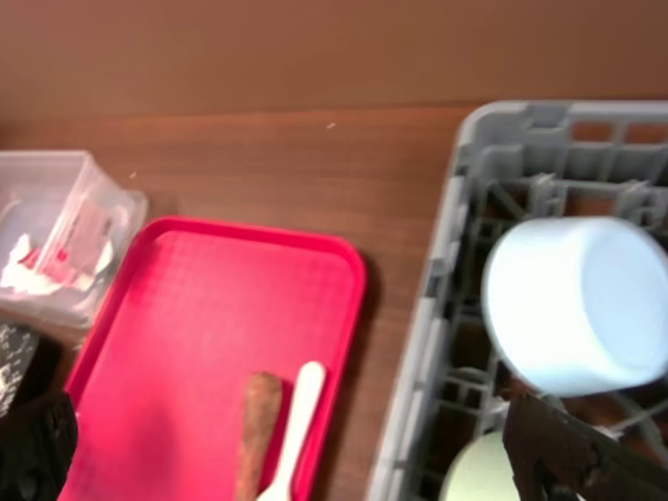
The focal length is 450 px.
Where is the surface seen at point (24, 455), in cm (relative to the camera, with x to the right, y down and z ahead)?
(-5.3, 3.5, 7.2)

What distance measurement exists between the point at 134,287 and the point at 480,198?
1.286 ft

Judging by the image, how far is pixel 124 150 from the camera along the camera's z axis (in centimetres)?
63.7

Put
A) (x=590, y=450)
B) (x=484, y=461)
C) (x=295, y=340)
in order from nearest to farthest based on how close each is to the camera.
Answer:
1. (x=590, y=450)
2. (x=484, y=461)
3. (x=295, y=340)

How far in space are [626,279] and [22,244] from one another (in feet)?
2.267

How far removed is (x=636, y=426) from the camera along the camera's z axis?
31.5 centimetres

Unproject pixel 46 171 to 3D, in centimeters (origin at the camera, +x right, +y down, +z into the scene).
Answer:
(-39.5, -10.8, 58.2)

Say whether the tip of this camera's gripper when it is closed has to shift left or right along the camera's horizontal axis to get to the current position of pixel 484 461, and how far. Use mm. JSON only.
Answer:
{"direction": "right", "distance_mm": 91}

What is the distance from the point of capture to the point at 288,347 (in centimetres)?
42.8

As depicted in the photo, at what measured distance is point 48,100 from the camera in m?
0.680

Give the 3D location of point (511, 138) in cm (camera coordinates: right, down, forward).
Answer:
(13.9, -8.9, 37.0)

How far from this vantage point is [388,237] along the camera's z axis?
448 mm

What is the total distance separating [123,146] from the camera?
0.640m

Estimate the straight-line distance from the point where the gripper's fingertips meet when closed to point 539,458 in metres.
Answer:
0.048

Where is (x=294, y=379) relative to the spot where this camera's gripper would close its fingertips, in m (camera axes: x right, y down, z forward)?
(-0.028, 0.083, 0.318)

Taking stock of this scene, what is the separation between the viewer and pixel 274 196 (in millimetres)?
512

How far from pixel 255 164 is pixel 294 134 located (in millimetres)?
60

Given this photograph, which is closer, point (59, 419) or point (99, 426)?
point (59, 419)

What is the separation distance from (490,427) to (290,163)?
0.340 m

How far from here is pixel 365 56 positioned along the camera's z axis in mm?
462

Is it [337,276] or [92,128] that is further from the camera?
[92,128]

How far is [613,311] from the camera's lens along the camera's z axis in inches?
10.41

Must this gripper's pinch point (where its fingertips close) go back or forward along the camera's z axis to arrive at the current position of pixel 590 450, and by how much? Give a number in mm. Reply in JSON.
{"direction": "back", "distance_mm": 20}

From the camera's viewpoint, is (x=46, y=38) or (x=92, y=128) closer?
(x=46, y=38)

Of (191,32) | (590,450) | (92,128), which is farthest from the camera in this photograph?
(92,128)

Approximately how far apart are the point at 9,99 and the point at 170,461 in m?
0.667

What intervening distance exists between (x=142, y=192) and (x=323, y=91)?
27.4cm
